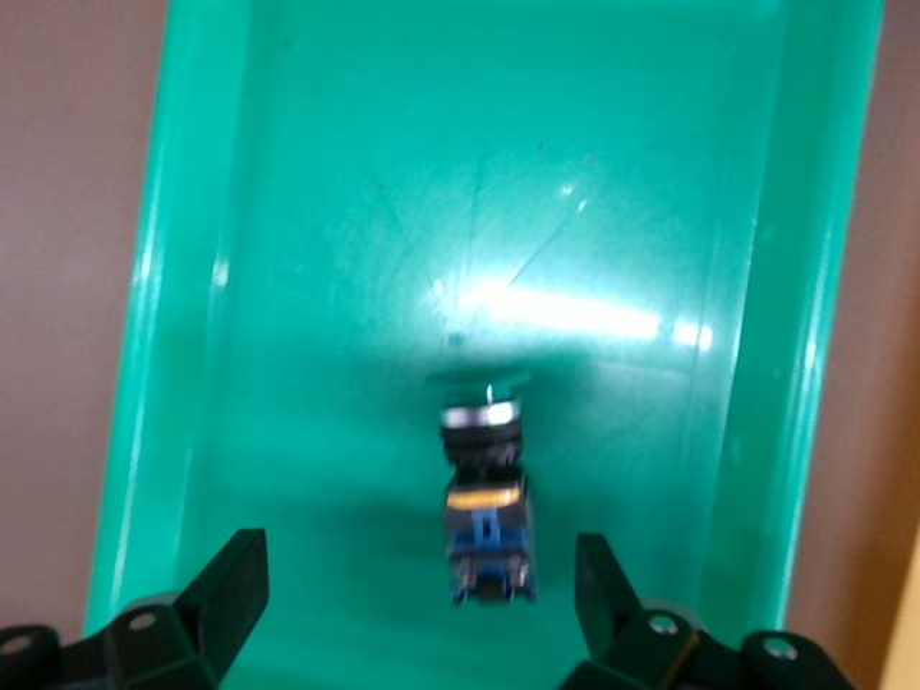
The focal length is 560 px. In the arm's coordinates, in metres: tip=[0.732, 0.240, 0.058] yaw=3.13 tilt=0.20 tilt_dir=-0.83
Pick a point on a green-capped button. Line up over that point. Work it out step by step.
Green-capped button: at (488, 496)
Spot straight below the gripper: (440, 526)
Offset right in the picture ≈ 0.017 m
Offset up in the picture ≈ 0.011 m
Picture right, in the arm's axes = (cos(yaw), sin(yaw)) = (cos(3.13), sin(3.13)) = (-1.000, 0.012)
Picture up, in the arm's axes = (-sin(yaw), cos(yaw)) = (-0.012, -1.000)
Move = offset right × picture right + offset up × picture up = 0.017 × (-1.000, 0.012) + 0.011 × (-0.012, -1.000) = (-0.017, -0.011) m
Goal = tip + move = (0.732, 0.240) + (-0.017, -0.011) = (0.715, 0.229) m
Length of the move = √((-0.017)² + (-0.011)²) = 0.02025 m
Lined up to begin with (within 0.02 m)? 0.02025 ≥ 0.02, so no
